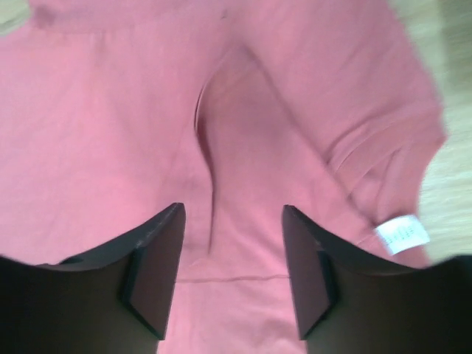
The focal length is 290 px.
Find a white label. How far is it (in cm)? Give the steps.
Position in the image: (402, 232)
Endpoints: (383, 240), (422, 226)
Span in the image = sqrt((422 - 383)**2 + (240 - 226)**2) = 41 px
Actual span ~ 2.9 cm
Distance = focal length * actual span / span in the image = 290 * 2.9 / 41 = 20.5 cm
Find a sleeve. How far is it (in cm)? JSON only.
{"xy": [348, 74], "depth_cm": 19.8}
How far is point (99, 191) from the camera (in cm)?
27.1
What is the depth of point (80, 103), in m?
0.252
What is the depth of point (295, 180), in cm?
22.5
